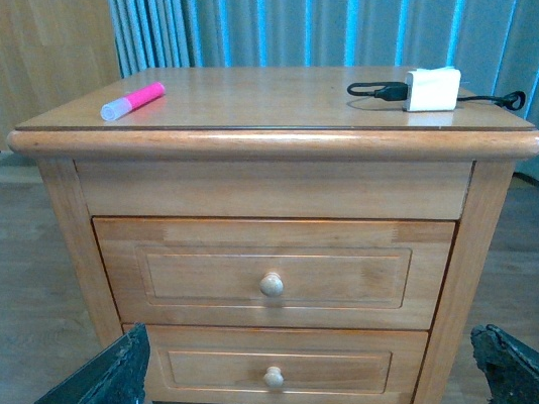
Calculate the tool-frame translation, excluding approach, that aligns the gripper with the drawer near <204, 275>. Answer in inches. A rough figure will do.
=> left 3 inches; down 7 inches
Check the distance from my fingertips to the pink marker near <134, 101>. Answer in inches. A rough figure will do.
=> 15 inches
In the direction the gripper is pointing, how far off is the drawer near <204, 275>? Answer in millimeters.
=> 294 millimeters
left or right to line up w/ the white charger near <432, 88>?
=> right
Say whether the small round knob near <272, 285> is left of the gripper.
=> yes
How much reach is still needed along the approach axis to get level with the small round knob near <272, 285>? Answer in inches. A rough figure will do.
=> 11 inches
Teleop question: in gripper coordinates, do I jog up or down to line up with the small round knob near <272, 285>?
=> down
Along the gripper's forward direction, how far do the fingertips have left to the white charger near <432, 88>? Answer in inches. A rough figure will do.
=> 13 inches
